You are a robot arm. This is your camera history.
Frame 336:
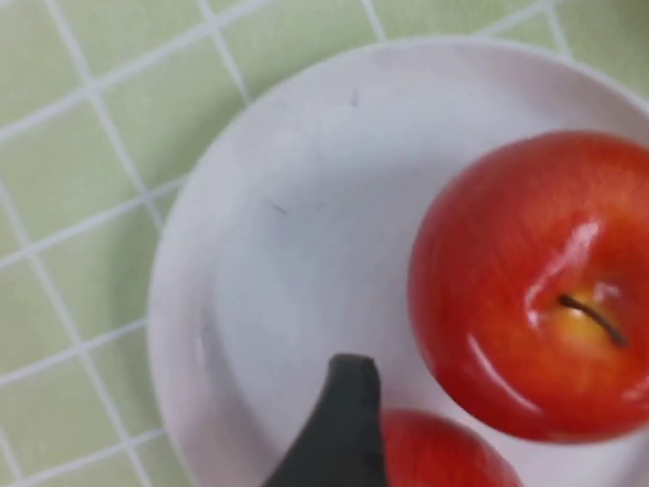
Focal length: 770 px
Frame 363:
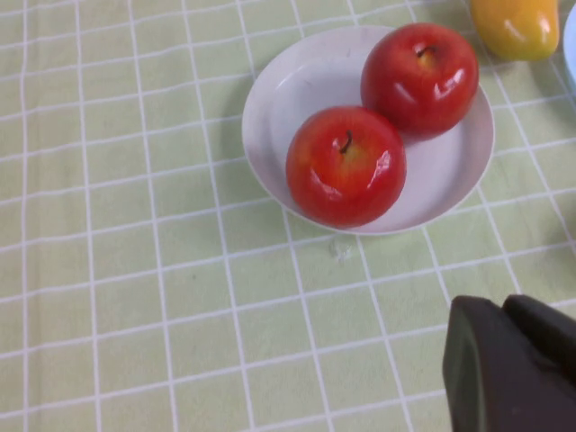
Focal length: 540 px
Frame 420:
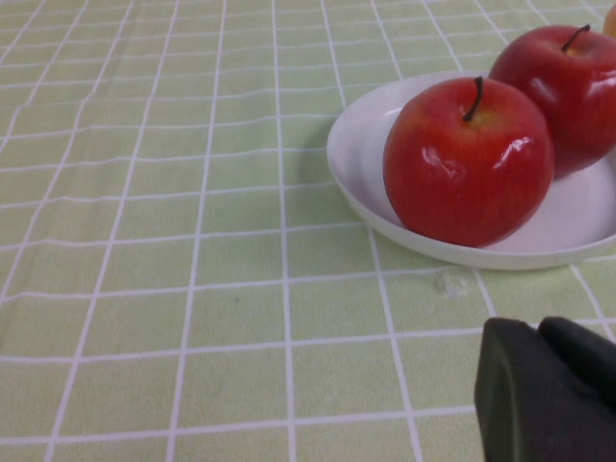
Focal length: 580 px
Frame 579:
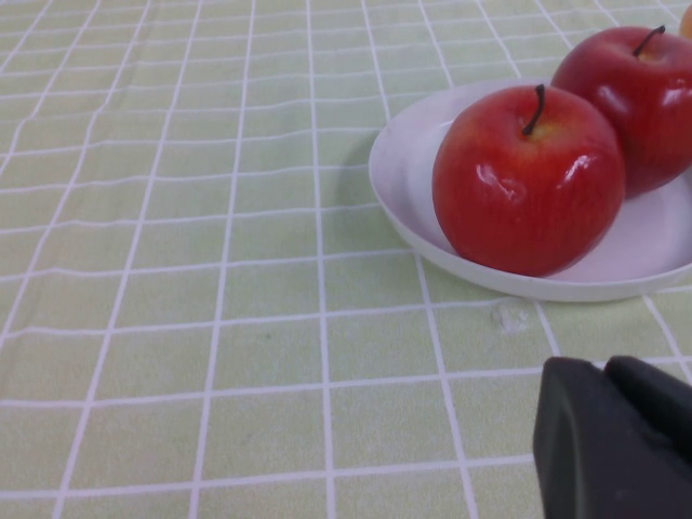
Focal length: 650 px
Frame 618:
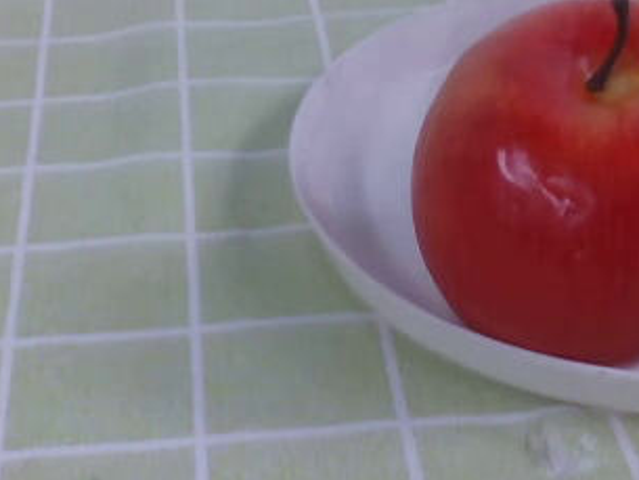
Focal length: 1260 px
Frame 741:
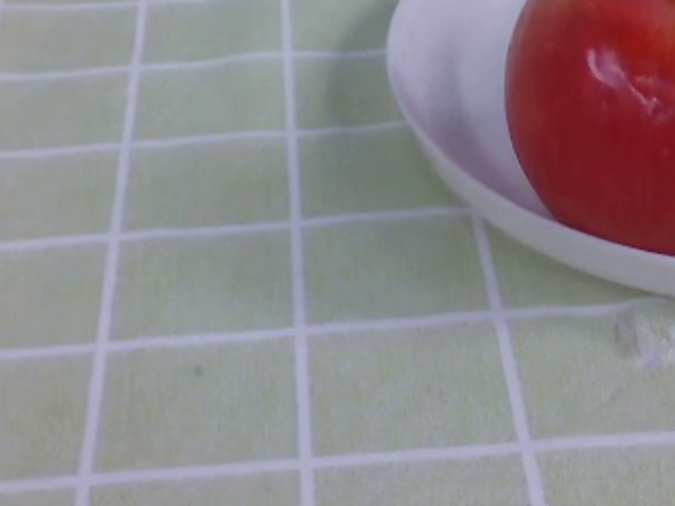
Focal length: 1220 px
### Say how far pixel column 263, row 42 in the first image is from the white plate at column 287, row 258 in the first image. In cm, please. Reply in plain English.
roughly 7.7 cm

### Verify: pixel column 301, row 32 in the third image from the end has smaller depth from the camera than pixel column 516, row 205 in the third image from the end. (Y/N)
N.

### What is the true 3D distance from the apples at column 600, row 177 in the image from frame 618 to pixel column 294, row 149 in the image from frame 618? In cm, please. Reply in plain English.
Approximately 11.6 cm.

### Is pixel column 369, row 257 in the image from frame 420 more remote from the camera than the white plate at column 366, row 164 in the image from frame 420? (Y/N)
N.

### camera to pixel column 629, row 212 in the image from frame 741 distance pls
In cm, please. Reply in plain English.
It's roughly 27.9 cm from the lens.

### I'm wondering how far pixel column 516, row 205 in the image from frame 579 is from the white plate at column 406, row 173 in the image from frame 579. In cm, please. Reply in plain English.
Somewhere around 11.8 cm.

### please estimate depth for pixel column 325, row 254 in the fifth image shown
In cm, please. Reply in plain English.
35.1 cm.

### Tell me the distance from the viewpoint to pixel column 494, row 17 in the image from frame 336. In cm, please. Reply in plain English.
25.7 cm or so.

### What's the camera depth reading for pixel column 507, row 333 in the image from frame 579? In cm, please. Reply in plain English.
Depth: 28.4 cm.

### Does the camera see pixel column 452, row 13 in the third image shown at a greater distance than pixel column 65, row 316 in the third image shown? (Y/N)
Y.

